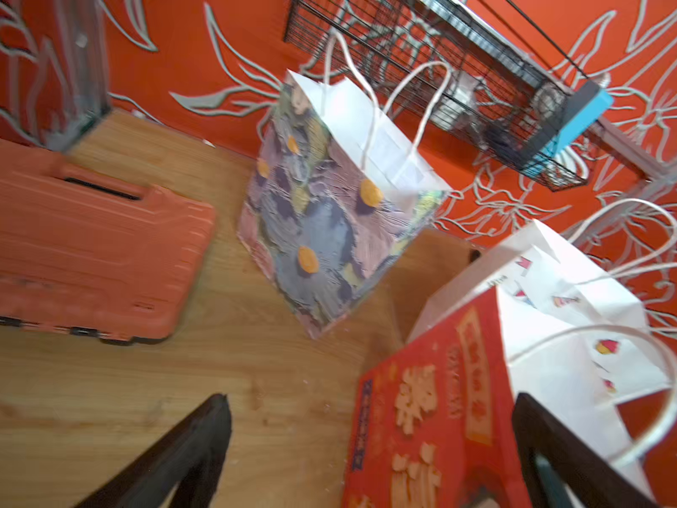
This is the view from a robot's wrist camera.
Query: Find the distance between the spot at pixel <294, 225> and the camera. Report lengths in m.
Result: The spot at pixel <294, 225> sits about 0.360 m away.
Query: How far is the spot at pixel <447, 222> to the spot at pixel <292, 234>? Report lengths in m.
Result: Around 0.550 m.
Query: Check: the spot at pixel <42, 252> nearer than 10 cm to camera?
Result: No.
